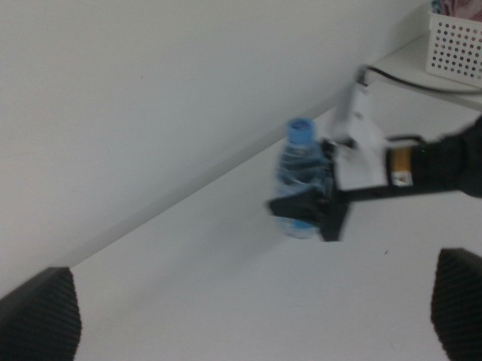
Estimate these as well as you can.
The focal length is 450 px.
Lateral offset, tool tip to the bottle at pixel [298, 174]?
2.6 inches right
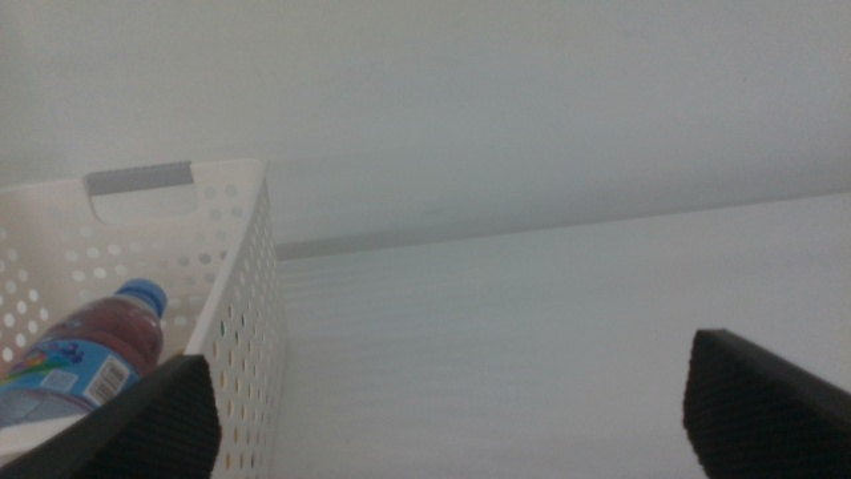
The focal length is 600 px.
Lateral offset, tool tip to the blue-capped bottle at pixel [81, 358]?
6.7 inches left
